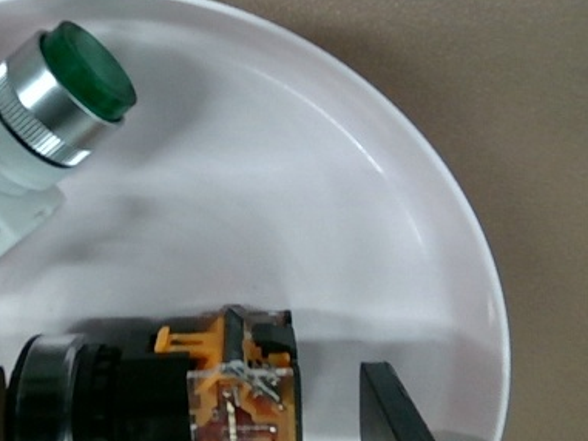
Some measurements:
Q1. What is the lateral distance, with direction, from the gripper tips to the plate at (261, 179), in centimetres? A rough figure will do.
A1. 2 to the right

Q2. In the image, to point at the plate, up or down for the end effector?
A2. up

